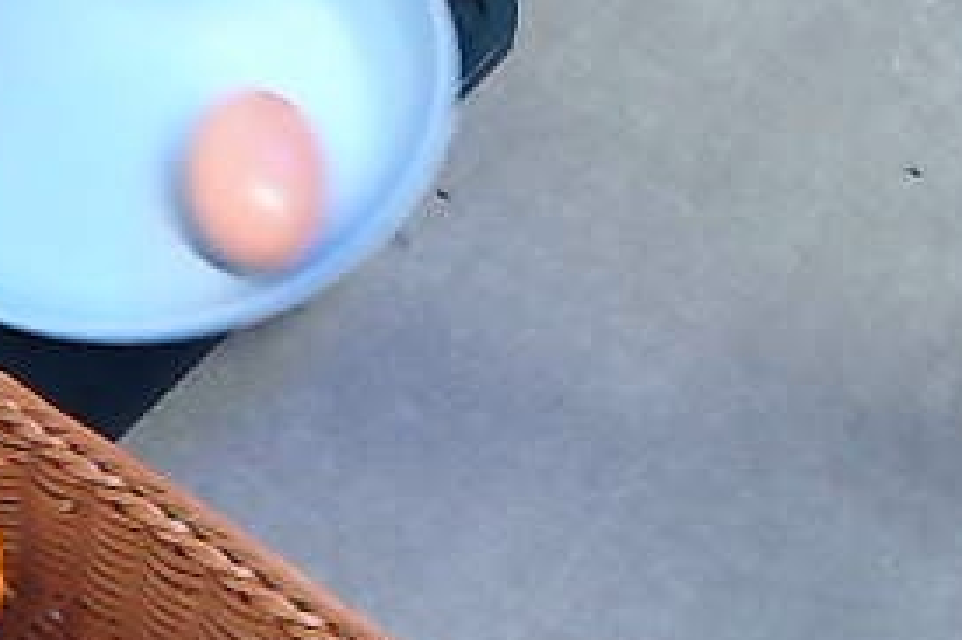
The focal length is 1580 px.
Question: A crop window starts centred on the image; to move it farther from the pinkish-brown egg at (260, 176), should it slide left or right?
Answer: Right.

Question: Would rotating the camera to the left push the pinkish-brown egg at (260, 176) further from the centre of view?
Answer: No.

